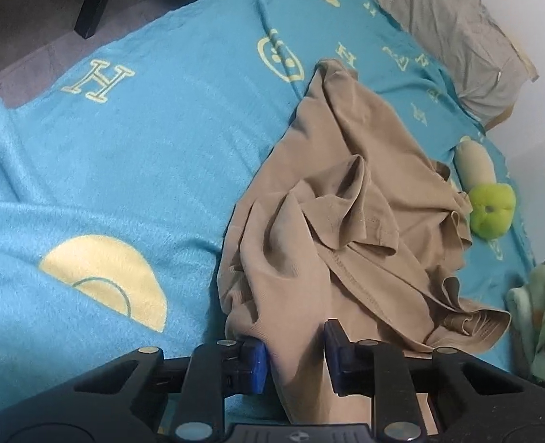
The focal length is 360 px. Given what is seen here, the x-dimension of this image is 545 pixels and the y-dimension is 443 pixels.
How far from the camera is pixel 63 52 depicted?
2.106ft

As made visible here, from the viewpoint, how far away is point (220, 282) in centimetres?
18.2

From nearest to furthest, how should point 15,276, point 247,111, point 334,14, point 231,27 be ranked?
point 15,276
point 247,111
point 231,27
point 334,14

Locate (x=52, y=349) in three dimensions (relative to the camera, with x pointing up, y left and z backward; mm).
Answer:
(-52, 95, -124)

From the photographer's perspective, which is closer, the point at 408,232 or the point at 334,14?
the point at 408,232

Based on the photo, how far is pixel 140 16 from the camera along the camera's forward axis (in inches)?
33.02

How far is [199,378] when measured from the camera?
8.0cm

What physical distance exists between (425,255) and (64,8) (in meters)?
0.974

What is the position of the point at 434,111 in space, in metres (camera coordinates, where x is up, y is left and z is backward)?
(0.233, -0.333, -0.663)

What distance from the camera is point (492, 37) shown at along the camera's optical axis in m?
0.850

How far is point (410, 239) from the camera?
301 mm

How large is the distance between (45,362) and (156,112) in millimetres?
175

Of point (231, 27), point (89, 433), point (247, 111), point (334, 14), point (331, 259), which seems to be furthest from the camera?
point (334, 14)

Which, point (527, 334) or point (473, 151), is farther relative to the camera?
point (473, 151)

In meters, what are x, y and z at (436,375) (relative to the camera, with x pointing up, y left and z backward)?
(-0.041, -0.043, -0.081)

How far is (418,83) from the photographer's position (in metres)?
0.637

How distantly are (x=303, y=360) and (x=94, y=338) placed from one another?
92mm

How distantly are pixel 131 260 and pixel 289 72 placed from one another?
269mm

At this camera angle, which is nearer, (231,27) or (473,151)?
(231,27)

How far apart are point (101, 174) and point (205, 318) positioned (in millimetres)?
99

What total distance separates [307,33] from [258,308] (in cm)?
43.1

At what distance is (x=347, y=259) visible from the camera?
238 mm

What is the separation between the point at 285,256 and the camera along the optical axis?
0.170m
